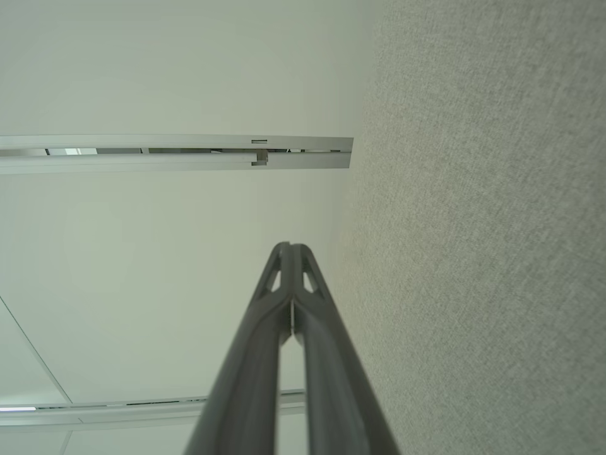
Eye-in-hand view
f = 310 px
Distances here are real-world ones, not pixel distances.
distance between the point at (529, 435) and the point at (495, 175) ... 5.4 inches.
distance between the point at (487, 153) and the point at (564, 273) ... 3.0 inches.
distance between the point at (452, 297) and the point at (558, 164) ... 4.3 inches.
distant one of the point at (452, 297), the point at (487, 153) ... The point at (452, 297).
